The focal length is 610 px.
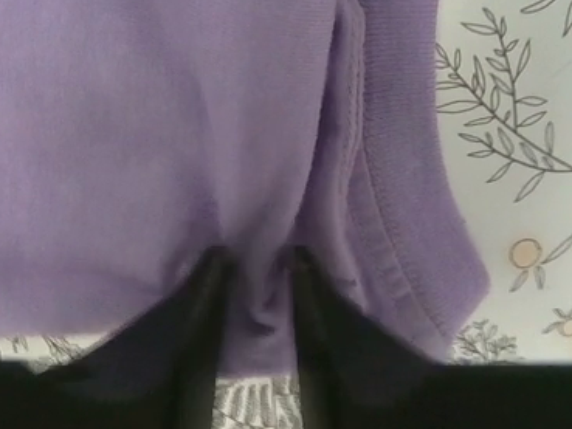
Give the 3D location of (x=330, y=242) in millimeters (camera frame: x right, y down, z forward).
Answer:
(11, 7, 147)

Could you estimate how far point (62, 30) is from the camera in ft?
0.400

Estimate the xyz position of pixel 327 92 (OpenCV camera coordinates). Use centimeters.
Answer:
(0.9, -2.7, 13.2)

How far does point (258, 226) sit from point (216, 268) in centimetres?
1.8

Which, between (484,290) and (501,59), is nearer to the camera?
(501,59)

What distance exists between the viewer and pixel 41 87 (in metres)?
0.127

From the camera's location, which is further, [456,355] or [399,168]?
[456,355]

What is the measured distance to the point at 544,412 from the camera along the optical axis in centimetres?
3.3

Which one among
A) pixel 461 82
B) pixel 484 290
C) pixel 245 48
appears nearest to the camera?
pixel 245 48

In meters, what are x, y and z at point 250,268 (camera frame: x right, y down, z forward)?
(-0.009, 0.013, 0.146)

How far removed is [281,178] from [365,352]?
0.058 metres

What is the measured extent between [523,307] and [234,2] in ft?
0.372

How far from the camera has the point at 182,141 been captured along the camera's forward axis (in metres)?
0.135

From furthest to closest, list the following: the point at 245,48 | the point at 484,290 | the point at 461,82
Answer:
the point at 484,290, the point at 461,82, the point at 245,48

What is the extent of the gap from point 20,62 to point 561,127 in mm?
126

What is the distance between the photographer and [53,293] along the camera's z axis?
15.1 centimetres

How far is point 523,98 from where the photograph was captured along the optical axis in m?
0.147

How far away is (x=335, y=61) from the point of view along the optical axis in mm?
130

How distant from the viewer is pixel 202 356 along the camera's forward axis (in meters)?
0.082

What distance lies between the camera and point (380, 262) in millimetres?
155

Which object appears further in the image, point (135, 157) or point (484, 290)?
point (484, 290)

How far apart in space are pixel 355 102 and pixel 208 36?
36 millimetres

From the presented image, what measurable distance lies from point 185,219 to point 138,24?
4.6 centimetres
